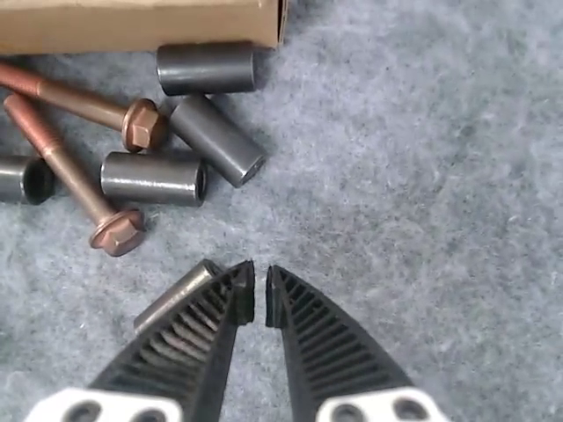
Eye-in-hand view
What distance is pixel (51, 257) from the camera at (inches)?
6.1in

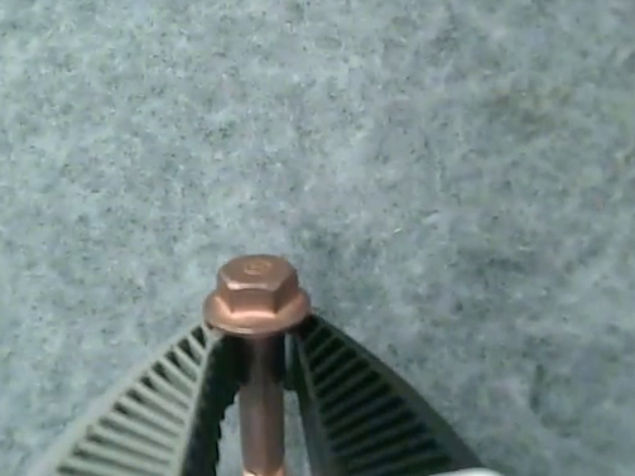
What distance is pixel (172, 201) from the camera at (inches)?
6.6in

